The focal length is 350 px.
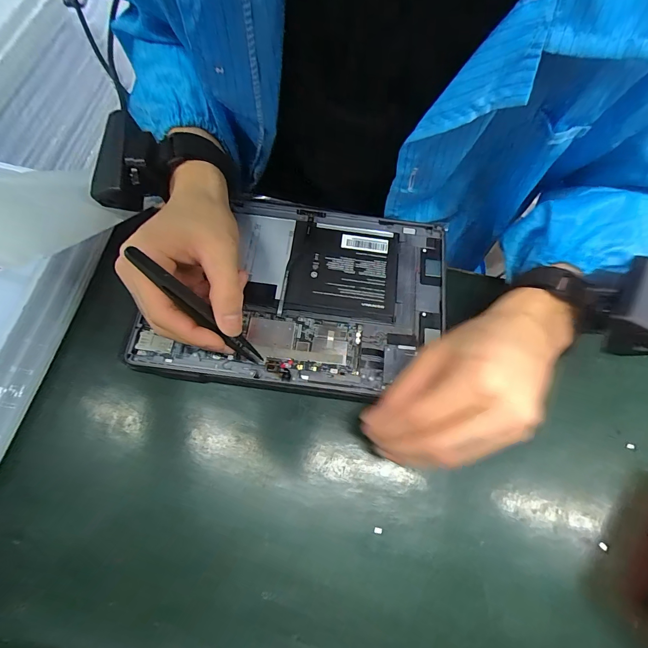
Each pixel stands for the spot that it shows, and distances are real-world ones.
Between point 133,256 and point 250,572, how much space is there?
0.235 metres

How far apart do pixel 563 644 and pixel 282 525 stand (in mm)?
218

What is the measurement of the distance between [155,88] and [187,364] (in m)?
0.225

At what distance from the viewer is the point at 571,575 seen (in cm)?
26.9

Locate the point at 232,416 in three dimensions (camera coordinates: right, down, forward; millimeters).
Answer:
(-77, 77, 293)

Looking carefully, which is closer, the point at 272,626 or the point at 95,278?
the point at 272,626

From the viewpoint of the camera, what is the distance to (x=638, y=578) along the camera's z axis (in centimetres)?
27.2

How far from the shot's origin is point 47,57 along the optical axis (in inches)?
19.39

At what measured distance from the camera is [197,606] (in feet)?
0.820

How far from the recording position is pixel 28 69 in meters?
0.471

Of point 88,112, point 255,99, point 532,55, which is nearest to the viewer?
point 532,55

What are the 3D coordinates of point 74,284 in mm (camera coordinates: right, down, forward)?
(-219, -35, 308)

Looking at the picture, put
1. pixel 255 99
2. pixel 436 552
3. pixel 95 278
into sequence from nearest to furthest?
pixel 255 99 < pixel 436 552 < pixel 95 278

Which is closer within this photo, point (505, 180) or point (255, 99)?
point (255, 99)

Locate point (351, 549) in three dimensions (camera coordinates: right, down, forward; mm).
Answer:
(21, 170, 266)

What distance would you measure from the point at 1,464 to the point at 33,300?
12.9 cm

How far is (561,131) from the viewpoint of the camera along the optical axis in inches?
8.68

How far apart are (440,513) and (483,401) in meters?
0.135

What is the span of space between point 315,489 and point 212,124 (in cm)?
31.0

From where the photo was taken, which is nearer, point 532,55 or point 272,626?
point 532,55

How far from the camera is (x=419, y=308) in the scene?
1.019 feet

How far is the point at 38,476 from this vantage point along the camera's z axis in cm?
28.3

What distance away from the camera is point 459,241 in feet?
1.216
